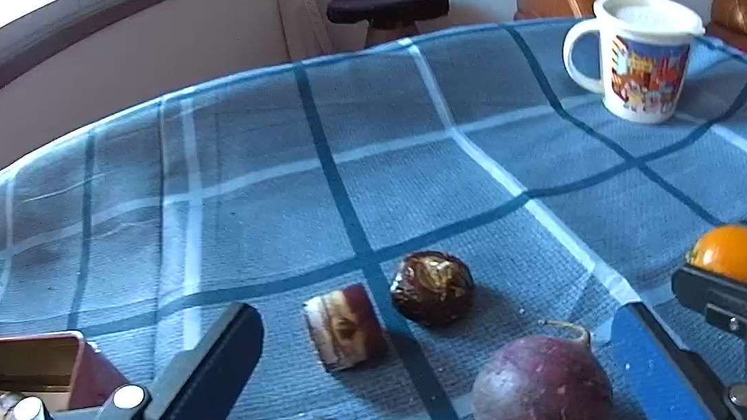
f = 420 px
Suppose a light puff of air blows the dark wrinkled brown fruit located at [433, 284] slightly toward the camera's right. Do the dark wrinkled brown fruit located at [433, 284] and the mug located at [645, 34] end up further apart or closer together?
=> closer together
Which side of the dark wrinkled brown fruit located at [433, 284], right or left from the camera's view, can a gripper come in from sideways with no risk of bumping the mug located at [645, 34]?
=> left
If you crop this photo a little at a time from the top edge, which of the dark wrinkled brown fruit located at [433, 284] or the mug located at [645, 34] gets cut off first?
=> the mug
